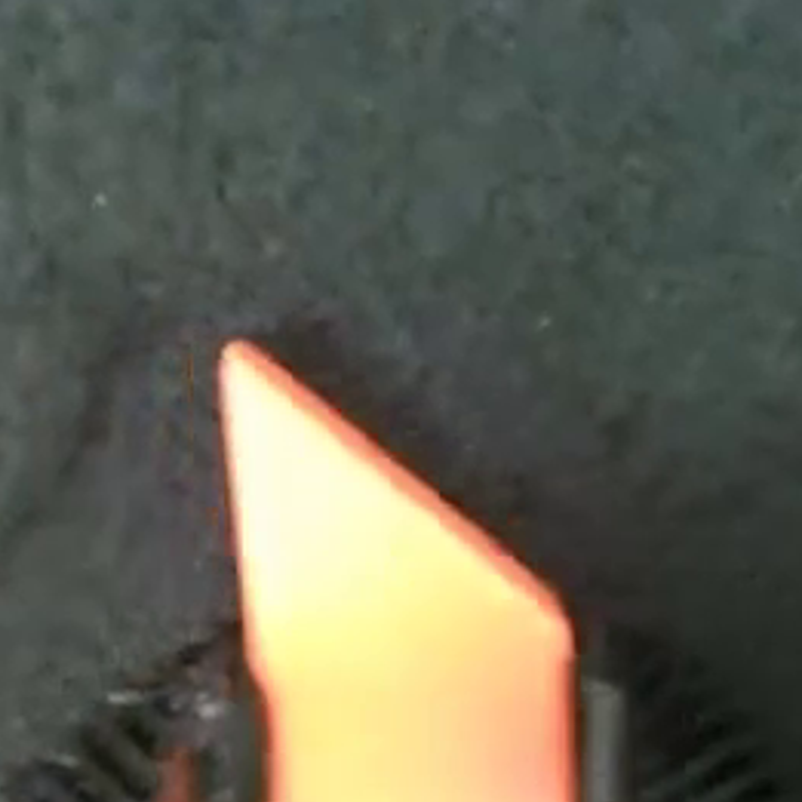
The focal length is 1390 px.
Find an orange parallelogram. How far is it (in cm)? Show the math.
Location: (407, 652)
Edge pixels: (272, 746), (571, 715)
Size in pixels = sqrt((571 - 272)**2 + (746 - 715)**2) = 301 px
True size ~ 2.6 cm
Depth = focal length * true size / size in pixels = 1390 * 2.6 / 301 = 12.0 cm
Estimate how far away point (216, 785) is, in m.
0.12
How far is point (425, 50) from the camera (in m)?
0.10
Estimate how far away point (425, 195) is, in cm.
10.5
